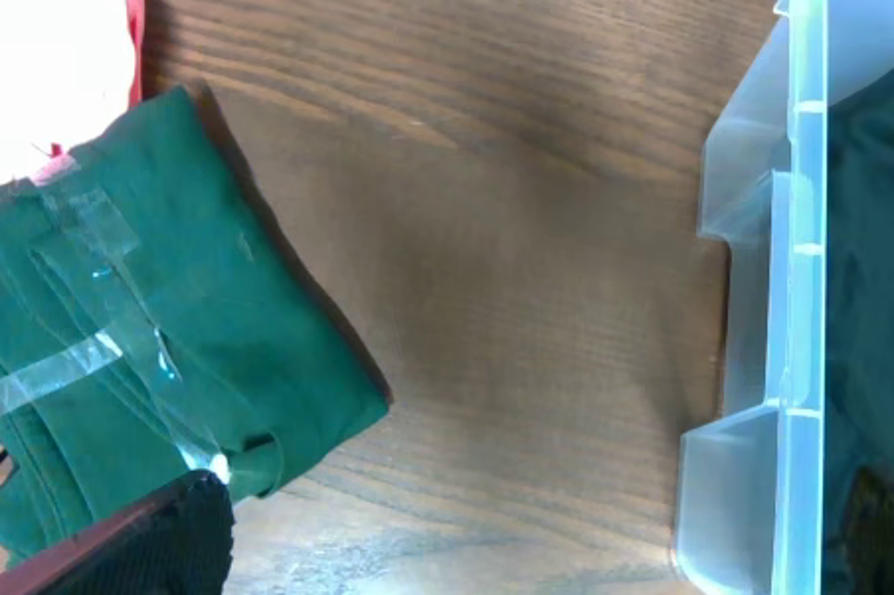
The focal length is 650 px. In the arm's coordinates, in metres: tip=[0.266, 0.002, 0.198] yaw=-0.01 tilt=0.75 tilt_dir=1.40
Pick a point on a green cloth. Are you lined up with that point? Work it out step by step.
Green cloth: pixel (119, 252)
Where the gripper would land if lowered straight down: (451, 473)
Gap right in the image ≈ -0.137 m
Gap up in the image ≈ 0.083 m
Image right, in the arm's axes = (cos(yaw), sin(yaw)) = (cos(-0.01), sin(-0.01)) = (1.000, -0.010)
Image up, in the arm's axes = (-sin(yaw), cos(yaw)) = (0.010, 1.000)
Move = gap right * image right + gap up * image up = -0.137 * (1.000, -0.010) + 0.083 * (0.010, 1.000) = (-0.136, 0.084) m
New position = tip + move = (0.266, 0.002) + (-0.136, 0.084) = (0.130, 0.086) m
Distance to move = sqrt((-0.136)^2 + 0.084^2) = 0.160 m
Lined up (within 0.02 m)? 0.160 >= 0.02, so no
